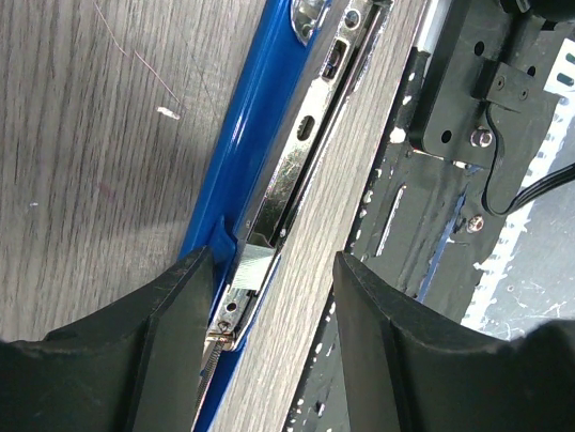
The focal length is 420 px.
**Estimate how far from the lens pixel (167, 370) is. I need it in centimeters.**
8.7 centimeters.

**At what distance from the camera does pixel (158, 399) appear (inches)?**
3.2 inches.

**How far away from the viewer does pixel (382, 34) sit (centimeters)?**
17.2 centimeters.

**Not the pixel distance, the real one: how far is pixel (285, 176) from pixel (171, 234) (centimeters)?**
5.3 centimeters.

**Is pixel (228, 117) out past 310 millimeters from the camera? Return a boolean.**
False

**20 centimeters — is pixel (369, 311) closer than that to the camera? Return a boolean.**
True

